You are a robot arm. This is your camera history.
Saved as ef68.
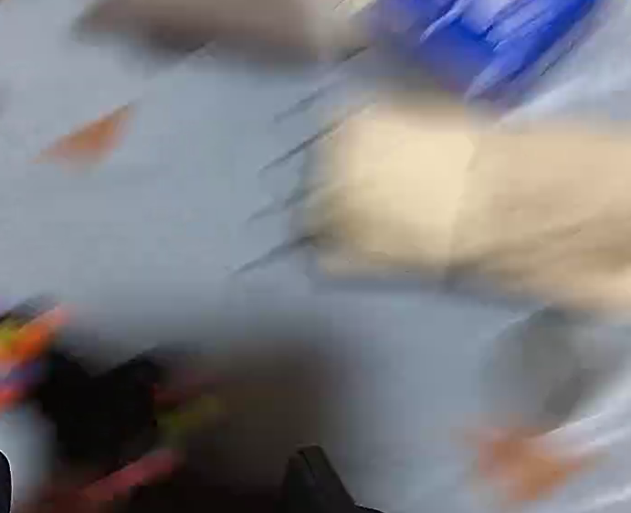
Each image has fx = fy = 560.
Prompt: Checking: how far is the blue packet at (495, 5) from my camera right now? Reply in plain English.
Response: The depth is 143 millimeters.

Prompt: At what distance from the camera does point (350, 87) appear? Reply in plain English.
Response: Roughly 175 millimeters.

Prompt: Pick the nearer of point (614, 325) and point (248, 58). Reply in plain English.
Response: It looks like point (614, 325) is nearer.

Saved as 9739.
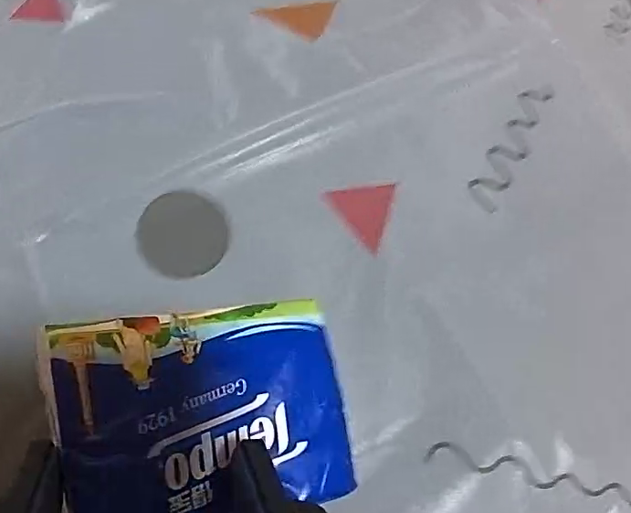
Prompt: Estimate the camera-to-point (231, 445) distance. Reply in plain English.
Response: Its depth is about 124 millimeters.

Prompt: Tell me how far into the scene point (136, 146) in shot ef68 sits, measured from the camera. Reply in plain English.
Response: Approximately 186 millimeters.

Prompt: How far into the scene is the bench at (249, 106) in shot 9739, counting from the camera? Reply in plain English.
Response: Around 211 millimeters.

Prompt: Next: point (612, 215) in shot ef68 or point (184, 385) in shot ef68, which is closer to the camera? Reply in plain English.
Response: I'd say point (612, 215) in shot ef68.

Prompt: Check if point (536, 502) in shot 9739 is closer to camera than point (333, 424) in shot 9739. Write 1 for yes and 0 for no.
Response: 0

